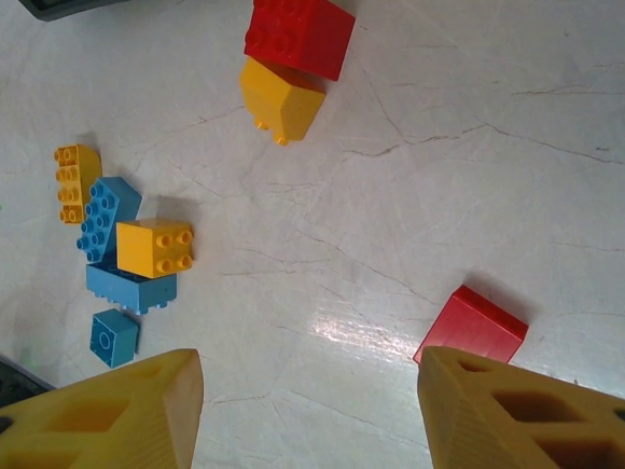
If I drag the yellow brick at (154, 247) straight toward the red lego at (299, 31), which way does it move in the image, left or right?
Right.
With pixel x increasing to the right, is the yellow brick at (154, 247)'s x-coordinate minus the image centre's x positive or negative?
Negative.
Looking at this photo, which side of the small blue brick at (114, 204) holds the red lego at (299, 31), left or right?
Right.
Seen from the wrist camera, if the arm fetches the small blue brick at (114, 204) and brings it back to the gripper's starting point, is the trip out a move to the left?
Yes.
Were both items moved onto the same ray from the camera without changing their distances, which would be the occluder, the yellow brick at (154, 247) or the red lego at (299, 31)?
The red lego.
